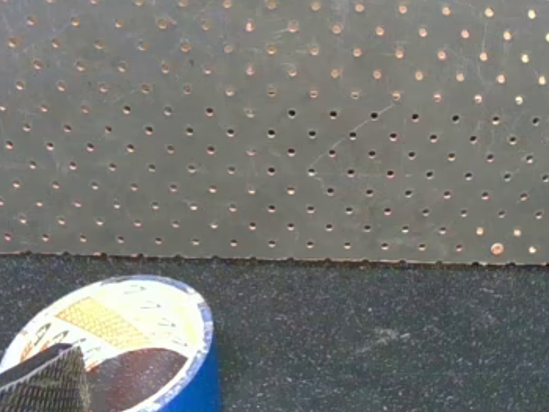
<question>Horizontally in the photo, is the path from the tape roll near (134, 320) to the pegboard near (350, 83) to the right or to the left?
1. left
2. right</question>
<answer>2. right</answer>
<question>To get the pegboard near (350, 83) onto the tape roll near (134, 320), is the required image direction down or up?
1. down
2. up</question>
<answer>1. down</answer>
